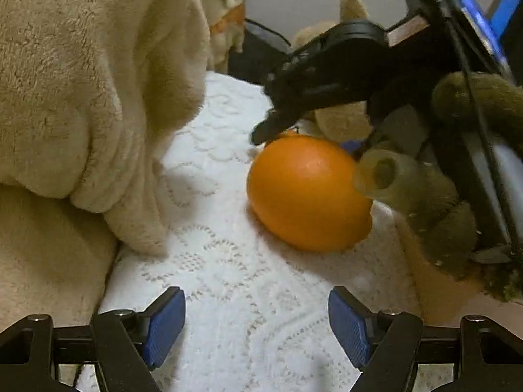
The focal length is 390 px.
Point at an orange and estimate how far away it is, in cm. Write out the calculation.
Position in the image: (303, 197)
Edges: (309, 136), (309, 250)
Size in pixels = 250 - 136 = 114 px
Physical size ≈ 6.8 cm
Depth = focal length * physical size / size in pixels = 390 * 6.8 / 114 = 23.3 cm
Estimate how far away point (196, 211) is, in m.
0.237
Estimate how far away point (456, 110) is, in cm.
15.1
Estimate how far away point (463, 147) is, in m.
0.152
